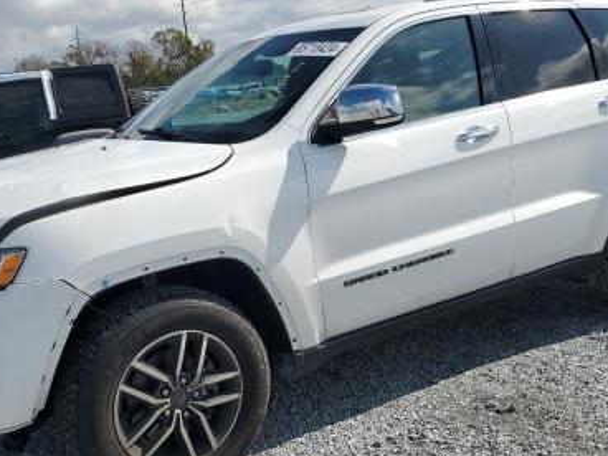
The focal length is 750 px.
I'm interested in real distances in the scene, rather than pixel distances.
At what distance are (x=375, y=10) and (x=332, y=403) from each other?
1867mm

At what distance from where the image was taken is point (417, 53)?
3434 mm

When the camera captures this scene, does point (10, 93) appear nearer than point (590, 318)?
No

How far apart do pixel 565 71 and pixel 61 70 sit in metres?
6.80

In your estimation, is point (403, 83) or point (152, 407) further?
point (403, 83)

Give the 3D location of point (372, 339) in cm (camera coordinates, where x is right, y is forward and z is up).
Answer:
(29, 322, -48)

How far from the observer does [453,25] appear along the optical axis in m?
3.58

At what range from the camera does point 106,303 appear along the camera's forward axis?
2.72 m

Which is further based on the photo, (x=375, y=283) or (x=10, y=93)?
(x=10, y=93)

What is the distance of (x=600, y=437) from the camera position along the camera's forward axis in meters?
3.04

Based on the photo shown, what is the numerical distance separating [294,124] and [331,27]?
0.72 meters

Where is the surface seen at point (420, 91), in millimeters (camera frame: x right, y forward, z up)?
(520, 3396, 609)

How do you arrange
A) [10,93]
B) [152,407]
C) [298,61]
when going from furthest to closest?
[10,93] > [298,61] > [152,407]

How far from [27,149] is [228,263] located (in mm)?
6730

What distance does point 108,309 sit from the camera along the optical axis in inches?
104

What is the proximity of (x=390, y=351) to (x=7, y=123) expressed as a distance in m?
6.41

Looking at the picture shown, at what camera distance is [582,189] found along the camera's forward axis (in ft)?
12.6

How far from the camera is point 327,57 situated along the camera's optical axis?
10.7 ft

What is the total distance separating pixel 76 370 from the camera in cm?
257

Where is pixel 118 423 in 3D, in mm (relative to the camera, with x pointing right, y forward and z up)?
(-660, 2636, -694)

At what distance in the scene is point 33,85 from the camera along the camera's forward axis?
8942 mm

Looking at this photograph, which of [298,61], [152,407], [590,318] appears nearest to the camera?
[152,407]

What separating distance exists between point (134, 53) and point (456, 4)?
67.0 m
